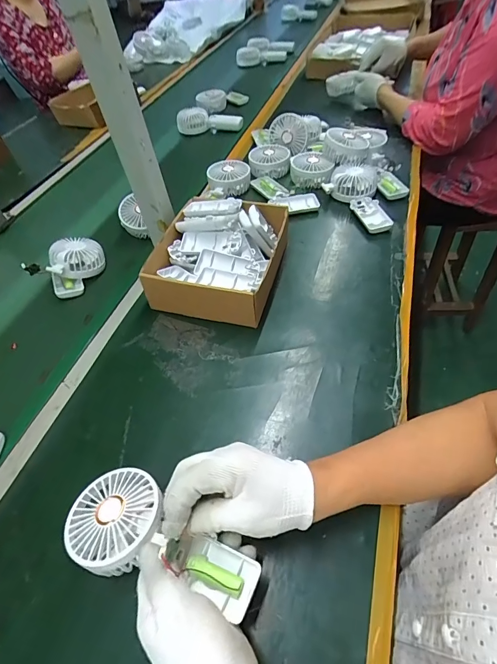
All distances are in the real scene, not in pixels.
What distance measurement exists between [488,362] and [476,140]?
839 millimetres

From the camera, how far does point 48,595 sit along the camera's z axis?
1.119 feet

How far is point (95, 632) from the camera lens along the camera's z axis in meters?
0.324

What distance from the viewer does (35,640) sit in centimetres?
32.1

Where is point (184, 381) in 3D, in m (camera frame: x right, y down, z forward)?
(-0.083, 0.064, 0.472)

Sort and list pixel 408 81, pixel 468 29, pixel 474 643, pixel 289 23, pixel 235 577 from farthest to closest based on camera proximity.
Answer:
pixel 289 23 > pixel 408 81 > pixel 468 29 > pixel 235 577 > pixel 474 643

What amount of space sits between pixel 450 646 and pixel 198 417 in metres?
0.297

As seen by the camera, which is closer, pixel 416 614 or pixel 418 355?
pixel 416 614

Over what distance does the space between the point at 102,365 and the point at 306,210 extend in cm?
45.5

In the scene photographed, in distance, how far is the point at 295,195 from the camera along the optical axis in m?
0.708

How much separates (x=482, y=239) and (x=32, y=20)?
177.8 cm

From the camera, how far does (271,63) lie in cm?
130.8

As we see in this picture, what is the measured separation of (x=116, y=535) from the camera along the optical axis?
32.0 centimetres

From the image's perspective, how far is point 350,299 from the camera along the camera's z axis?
54.1 cm

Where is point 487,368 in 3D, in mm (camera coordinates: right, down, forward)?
(869, 134, 1323)

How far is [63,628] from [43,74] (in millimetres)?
1543

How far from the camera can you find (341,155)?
0.716 m

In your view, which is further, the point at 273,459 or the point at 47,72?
the point at 47,72

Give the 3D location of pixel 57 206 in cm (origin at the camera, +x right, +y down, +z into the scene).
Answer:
(-42.8, -28.2, 81.8)

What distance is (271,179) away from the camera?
74.2 centimetres

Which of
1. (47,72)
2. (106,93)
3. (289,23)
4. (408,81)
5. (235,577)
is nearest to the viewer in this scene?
(235,577)

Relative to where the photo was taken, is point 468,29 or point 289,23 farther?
point 289,23

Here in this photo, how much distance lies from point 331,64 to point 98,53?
94.6 cm
